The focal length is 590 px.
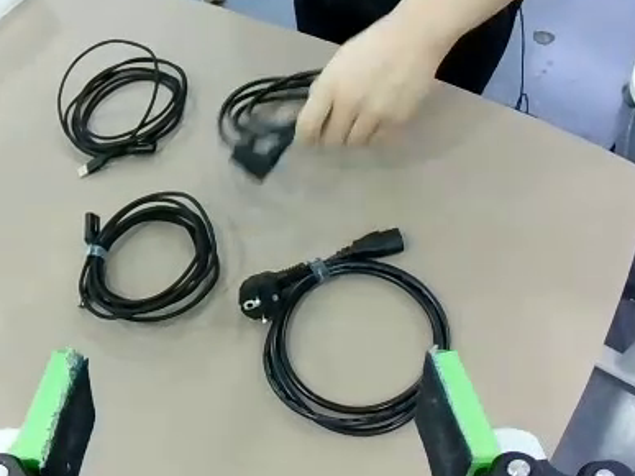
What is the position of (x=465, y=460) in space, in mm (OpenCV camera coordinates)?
(29, 42, 105)

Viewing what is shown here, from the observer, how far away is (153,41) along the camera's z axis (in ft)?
2.418

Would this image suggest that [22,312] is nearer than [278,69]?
Yes

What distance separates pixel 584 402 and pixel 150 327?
1.141m

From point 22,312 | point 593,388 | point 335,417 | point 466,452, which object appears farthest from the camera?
point 593,388

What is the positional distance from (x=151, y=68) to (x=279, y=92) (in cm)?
17.5

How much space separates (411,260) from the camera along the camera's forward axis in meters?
0.537

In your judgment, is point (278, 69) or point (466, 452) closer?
point (466, 452)

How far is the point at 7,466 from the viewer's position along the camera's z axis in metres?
0.087

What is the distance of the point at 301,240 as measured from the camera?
560 mm

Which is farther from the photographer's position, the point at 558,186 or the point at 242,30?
the point at 242,30

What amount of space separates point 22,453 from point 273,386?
394 mm

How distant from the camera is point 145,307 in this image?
502 mm

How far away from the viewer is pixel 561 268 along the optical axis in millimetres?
519

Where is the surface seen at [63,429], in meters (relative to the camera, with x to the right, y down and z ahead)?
(-0.050, 0.039, 0.107)

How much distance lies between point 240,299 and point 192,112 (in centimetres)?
26.0

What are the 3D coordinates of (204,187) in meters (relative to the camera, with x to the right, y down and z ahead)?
(-0.116, -0.051, 0.602)

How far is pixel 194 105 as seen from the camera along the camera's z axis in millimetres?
666

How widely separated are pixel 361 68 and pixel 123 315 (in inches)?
11.86

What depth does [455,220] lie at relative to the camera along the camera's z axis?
0.555 m

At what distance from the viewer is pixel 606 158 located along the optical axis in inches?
22.79

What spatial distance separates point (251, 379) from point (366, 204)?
0.200 m

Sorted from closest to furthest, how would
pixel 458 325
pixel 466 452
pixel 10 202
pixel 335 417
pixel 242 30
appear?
pixel 466 452
pixel 335 417
pixel 458 325
pixel 10 202
pixel 242 30
